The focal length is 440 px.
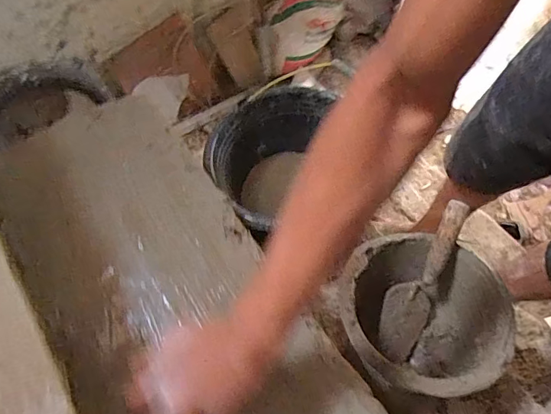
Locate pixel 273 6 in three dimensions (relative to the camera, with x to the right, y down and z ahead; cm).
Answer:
(-0.9, -82.1, 181.0)

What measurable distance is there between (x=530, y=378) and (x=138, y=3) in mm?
1671

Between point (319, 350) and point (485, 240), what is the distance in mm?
1105

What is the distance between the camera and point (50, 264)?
592 mm

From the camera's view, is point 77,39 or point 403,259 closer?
point 403,259

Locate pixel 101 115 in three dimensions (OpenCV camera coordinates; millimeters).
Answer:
(-280, -148, 726)

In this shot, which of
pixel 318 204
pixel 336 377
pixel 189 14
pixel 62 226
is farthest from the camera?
pixel 189 14

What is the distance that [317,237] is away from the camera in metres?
0.372

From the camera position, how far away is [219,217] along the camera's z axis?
636 millimetres

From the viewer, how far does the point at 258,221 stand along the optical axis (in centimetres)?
69.9

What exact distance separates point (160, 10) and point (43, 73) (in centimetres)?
47.6

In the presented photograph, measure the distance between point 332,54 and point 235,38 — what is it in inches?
20.37

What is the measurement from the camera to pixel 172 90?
1.884 meters

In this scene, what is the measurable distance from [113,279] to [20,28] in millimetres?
1229

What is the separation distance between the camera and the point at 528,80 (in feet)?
2.010

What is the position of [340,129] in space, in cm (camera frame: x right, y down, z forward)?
(5.5, -6.5, 36.9)

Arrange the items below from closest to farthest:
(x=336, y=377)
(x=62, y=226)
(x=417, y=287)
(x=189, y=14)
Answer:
(x=336, y=377) → (x=62, y=226) → (x=417, y=287) → (x=189, y=14)

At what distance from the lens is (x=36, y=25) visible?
146.3 cm

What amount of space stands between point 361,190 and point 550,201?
1763mm

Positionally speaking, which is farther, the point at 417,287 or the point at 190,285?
the point at 417,287

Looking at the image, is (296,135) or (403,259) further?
(296,135)

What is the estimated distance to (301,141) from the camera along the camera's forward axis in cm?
91.0

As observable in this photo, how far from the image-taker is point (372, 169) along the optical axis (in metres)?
0.360
